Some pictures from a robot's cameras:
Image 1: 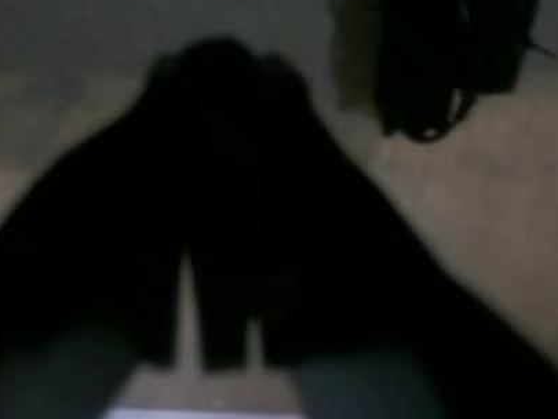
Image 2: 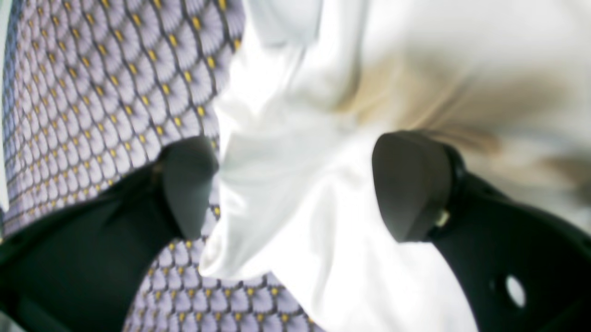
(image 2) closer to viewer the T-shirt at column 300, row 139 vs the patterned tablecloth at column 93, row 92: The T-shirt
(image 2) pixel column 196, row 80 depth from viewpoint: 204 mm
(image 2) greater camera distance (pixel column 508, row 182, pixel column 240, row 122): Pixel column 240, row 122
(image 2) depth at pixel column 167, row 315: 293 mm
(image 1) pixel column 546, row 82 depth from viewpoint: 761 mm
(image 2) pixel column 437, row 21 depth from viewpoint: 129 mm
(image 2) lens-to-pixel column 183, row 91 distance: 212 mm
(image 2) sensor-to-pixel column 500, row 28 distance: 115 mm
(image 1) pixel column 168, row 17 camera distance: 655 mm
